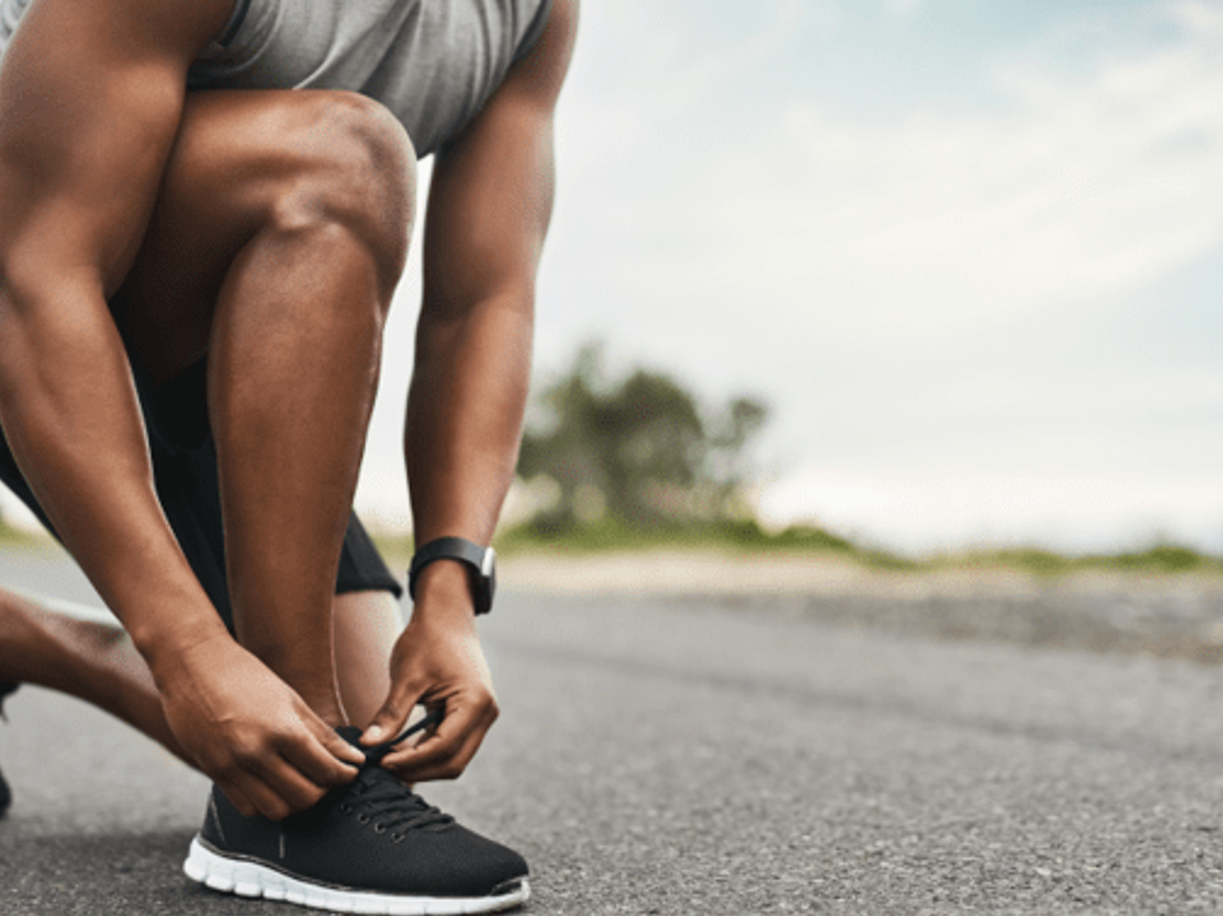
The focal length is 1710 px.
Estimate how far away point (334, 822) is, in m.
1.312
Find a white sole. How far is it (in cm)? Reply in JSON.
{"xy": [332, 895], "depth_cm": 130.7}
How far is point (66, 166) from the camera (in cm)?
127.5
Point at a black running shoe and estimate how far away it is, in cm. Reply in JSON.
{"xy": [359, 853], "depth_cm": 129.6}
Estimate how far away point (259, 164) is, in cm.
134.3
